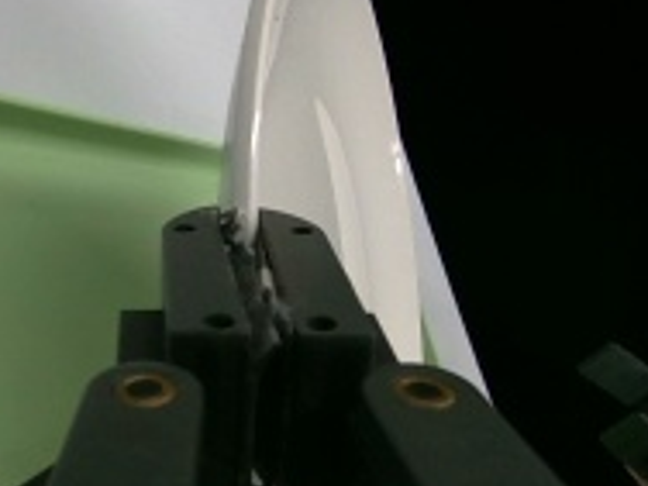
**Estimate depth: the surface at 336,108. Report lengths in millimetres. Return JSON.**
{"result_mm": 252}

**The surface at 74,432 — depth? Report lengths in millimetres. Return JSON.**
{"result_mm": 64}

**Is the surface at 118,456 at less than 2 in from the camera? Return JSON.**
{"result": false}

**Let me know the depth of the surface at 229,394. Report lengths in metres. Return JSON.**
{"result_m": 0.084}

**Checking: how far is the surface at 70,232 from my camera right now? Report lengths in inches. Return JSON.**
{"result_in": 9.1}

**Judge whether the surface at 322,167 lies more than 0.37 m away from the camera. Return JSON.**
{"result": false}

